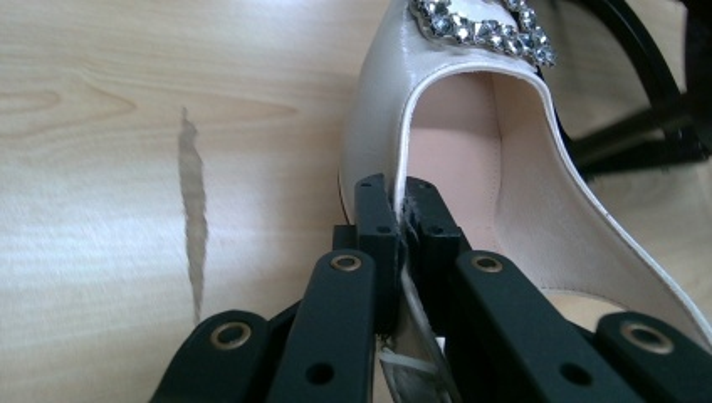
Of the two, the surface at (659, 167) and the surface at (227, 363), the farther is the surface at (659, 167).
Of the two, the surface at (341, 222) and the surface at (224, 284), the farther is the surface at (341, 222).
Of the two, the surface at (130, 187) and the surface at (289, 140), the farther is the surface at (289, 140).
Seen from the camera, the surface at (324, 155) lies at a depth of 187 mm.
